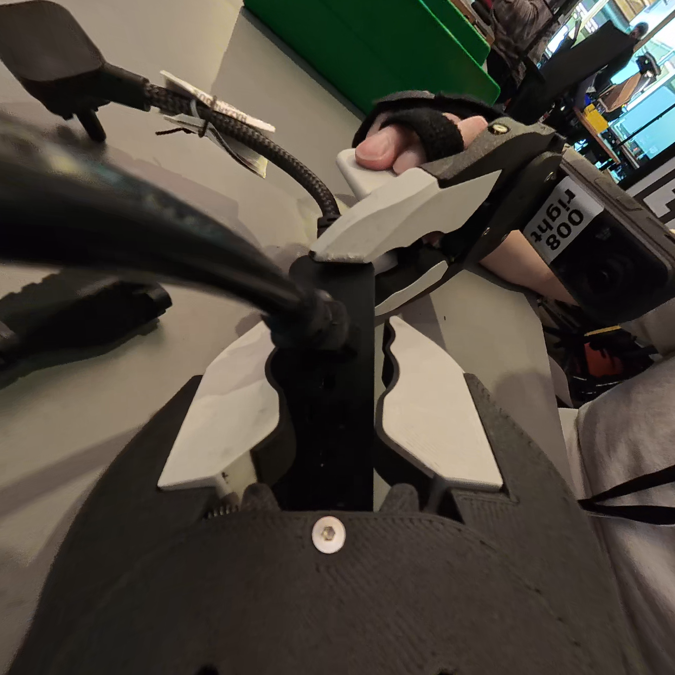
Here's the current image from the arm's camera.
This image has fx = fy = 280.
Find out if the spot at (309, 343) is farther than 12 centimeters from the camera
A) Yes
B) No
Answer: B)
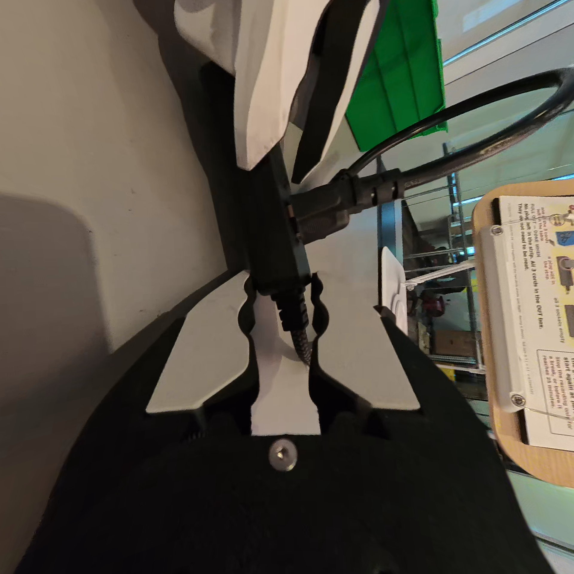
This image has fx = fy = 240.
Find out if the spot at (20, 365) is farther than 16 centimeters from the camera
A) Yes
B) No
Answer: B)
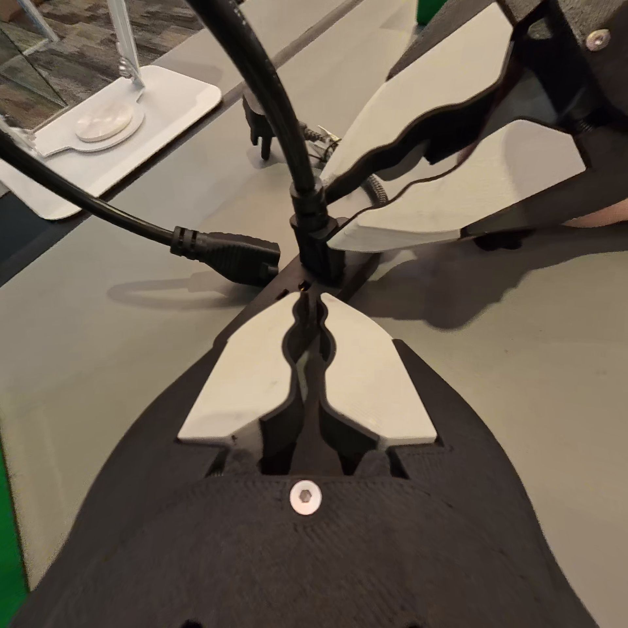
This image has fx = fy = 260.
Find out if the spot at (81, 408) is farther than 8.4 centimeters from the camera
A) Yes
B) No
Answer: A)
